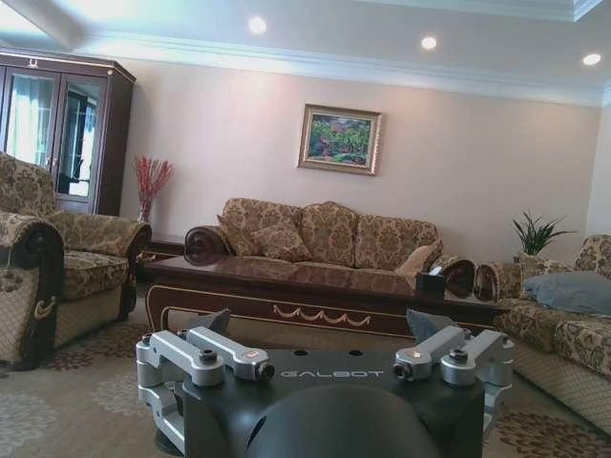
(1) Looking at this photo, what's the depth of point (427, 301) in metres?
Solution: 1.7 metres
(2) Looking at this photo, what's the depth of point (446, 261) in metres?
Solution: 2.9 metres
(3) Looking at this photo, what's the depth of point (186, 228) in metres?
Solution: 3.9 metres
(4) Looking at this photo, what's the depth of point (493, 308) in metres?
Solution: 1.7 metres
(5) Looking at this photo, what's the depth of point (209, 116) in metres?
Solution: 3.9 metres
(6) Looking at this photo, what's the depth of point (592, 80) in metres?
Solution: 3.7 metres
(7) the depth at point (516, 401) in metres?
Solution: 1.9 metres
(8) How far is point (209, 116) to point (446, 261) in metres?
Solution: 2.7 metres
